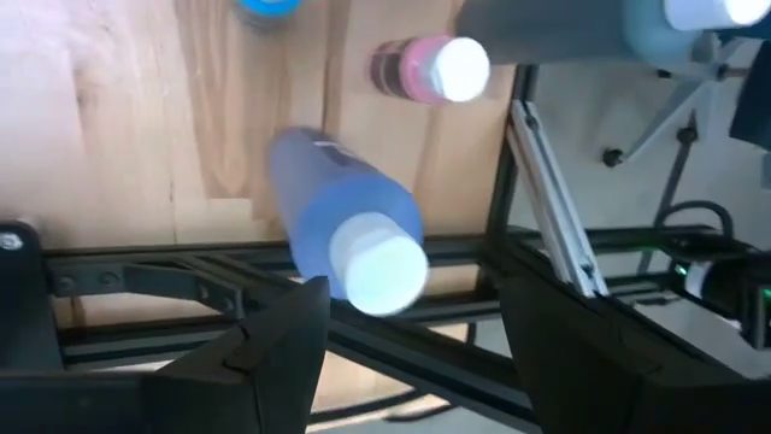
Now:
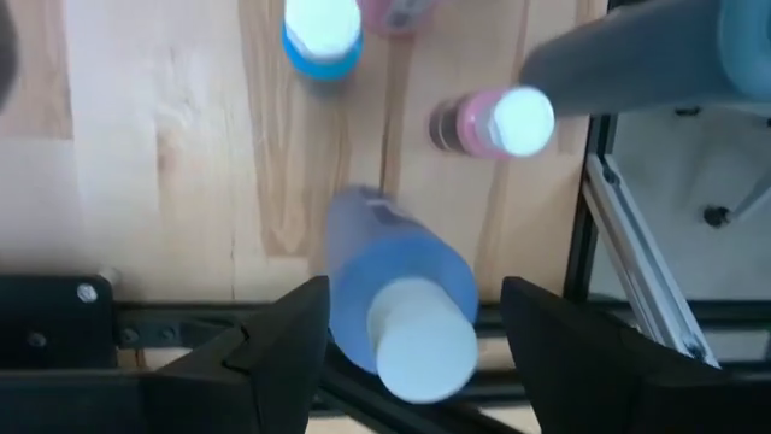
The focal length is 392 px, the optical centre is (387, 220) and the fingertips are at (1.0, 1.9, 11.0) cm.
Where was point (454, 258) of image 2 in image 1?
[403, 195]
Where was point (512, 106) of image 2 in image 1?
[453, 54]
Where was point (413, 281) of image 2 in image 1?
[368, 216]
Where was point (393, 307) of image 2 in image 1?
[352, 240]
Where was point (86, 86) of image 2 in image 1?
out of view
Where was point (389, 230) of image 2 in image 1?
[342, 171]
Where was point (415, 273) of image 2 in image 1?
[368, 209]
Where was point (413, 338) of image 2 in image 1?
[374, 266]
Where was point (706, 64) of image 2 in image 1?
[612, 29]
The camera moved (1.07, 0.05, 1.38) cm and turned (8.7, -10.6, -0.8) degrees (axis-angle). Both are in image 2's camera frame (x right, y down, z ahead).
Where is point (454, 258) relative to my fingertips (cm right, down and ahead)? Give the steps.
Match in image 1: (403, 195)
Lens distortion: small
Without the rotation = (403, 195) rotated by (-8.7, 10.6, 0.8) degrees = (477, 256)
Parallax in x = 477 - 454 = 23 px
Pixels from centre = 477 - 387 = 90 px
Depth = (focal length * move right - pixels from centre * move ahead) / parallax = (392 * 1.07 - 90 * 1.38) / 23 = (419.44 - 124.2) / 23 = 295.24 / 23 = 12.8 cm
Right of the camera = (x - centre x) * depth / focal length = (454 - 387) * 12.8 / 392 = 2.2 cm
Down from the camera = (y - centre y) * depth / focal length = (258 - 220) * 12.8 / 392 = 1.2 cm
From the fingertips = (right, down, depth) - fingertips = (2.2, 1.2, 12.8) - (1.0, 1.9, 11.0) = (1.2, -0.7, 1.8) cm
Would the fingertips close on that exact spot? no
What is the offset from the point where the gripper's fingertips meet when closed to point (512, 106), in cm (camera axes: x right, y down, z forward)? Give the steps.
Match in image 1: (453, 54)
Lens distortion: small
Without the rotation = (453, 54) rotated by (-8.7, 10.6, 0.8) degrees = (527, 116)
Parallax in x = 527 - 512 = 15 px
Pixels from centre = 527 - 387 = 140 px
Depth = (focal length * move right - pixels from centre * move ahead) / parallax = (392 * 1.07 - 140 * 1.38) / 15 = (419.44 - 193.2) / 15 = 226.24 / 15 = 15.1 cm
Right of the camera = (x - centre x) * depth / focal length = (512 - 387) * 15.1 / 392 = 4.8 cm
Down from the camera = (y - centre y) * depth / focal length = (106 - 220) * 15.1 / 392 = -4.4 cm
From the fingertips = (right, down, depth) - fingertips = (4.8, -4.4, 15.1) - (1.0, 1.9, 11.0) = (3.8, -6.3, 4.1) cm
Would the fingertips close on that exact spot? no
